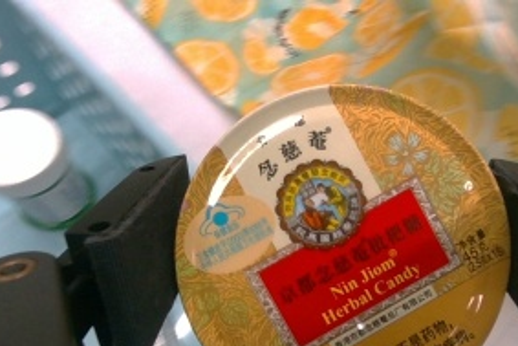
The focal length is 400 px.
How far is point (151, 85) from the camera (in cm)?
26.3
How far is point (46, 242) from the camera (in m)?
0.214
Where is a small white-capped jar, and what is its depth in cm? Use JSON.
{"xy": [11, 158], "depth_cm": 17.2}
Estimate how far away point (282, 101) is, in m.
0.075
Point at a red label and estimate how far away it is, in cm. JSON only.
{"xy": [326, 284], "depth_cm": 7.4}
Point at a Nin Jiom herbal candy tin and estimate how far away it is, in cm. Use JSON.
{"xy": [343, 251], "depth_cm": 7.5}
